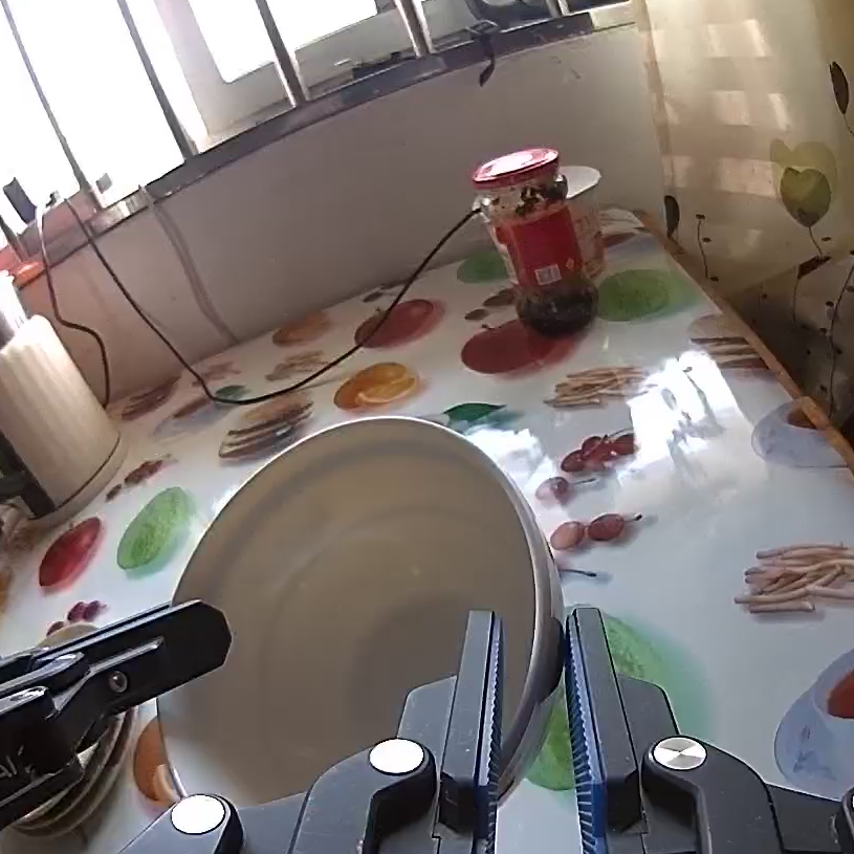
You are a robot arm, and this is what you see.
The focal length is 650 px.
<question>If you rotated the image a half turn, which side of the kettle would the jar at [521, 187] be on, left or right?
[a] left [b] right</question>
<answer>a</answer>
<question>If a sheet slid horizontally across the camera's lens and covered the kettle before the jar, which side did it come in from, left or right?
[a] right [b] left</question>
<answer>b</answer>
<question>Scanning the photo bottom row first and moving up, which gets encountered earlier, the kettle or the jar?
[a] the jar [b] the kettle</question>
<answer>b</answer>
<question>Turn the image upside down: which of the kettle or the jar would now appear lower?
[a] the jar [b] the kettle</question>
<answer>a</answer>
